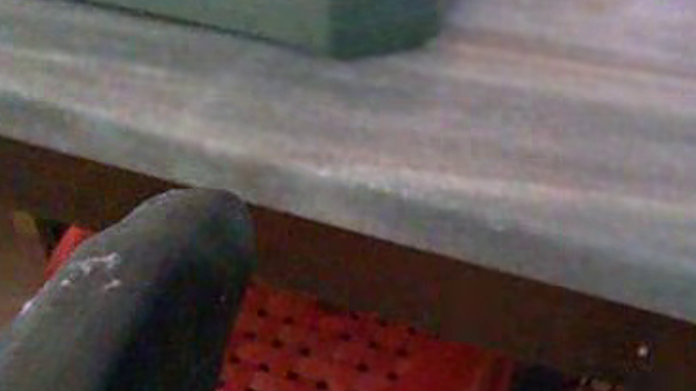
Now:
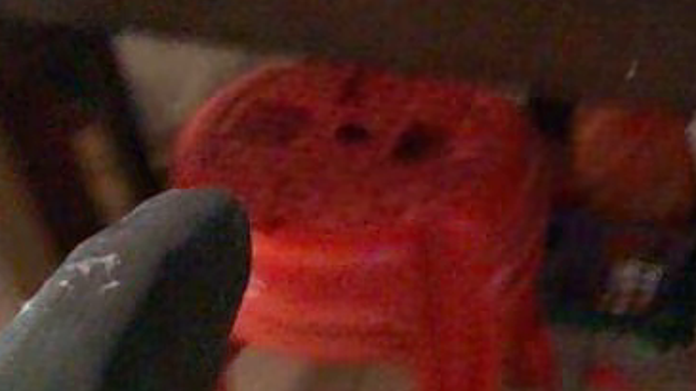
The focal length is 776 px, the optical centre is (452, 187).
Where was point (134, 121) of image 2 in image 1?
hidden
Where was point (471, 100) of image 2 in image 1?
hidden
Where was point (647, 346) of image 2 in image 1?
out of view
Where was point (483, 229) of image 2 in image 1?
out of view
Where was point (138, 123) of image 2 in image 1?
hidden
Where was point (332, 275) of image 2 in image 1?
out of view
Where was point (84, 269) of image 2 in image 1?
on the gripper
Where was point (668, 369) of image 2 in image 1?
out of view
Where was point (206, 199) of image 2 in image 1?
on the gripper
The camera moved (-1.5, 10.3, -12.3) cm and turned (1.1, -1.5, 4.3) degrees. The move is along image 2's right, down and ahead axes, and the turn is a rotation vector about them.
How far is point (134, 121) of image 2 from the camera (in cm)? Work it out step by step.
Same point in image 1: hidden, so can't triangulate
Depth ≈ 100.1 cm
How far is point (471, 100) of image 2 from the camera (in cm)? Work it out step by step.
Same point in image 1: hidden, so can't triangulate
Depth ≈ 64.4 cm
